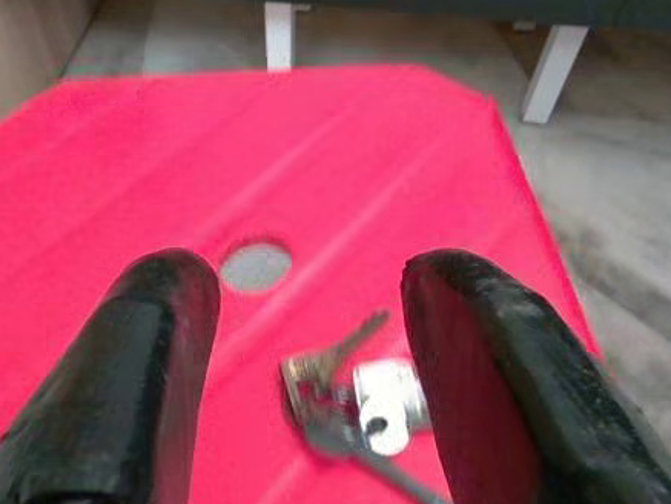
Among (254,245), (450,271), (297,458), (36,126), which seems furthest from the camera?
(36,126)

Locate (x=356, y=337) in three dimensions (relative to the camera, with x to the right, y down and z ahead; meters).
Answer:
(0.007, 0.032, 0.231)

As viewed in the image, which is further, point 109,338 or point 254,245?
point 254,245

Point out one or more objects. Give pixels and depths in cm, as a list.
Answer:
- keys (356, 411): 21.0 cm
- red stool (108, 185): 29.7 cm

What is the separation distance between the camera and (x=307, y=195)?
0.950ft

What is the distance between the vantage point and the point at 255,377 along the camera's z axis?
0.739 ft

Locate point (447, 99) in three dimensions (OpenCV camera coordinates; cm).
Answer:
(5.8, -8.0, 33.1)

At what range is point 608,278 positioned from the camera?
2.706ft

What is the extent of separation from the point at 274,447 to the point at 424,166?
155 mm

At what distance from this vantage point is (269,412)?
0.707ft

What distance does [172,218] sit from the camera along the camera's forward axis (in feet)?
0.929

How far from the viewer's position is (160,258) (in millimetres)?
86

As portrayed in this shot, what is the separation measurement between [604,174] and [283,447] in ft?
2.808

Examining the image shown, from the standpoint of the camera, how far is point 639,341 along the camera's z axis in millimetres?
770

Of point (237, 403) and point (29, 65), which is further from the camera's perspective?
point (29, 65)

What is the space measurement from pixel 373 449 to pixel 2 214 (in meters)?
0.209

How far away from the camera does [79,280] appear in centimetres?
26.3

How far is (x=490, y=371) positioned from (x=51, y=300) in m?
0.234
